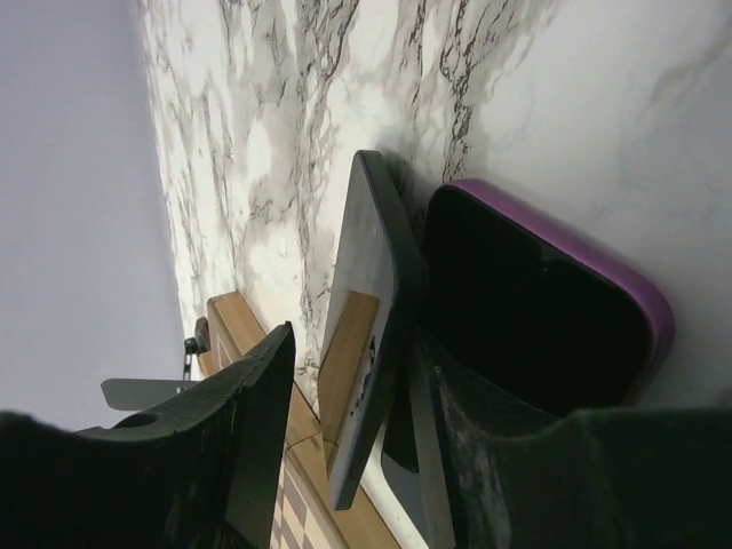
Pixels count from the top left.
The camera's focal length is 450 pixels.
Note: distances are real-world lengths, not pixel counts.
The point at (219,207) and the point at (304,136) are 17 centimetres apart.
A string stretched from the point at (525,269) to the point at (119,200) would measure 53 centimetres.
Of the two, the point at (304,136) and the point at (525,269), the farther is the point at (304,136).
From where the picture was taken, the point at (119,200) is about 52 centimetres away.
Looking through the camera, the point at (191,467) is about 7 centimetres away.
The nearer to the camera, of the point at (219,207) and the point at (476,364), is the point at (476,364).
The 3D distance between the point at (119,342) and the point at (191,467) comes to 66 centimetres.
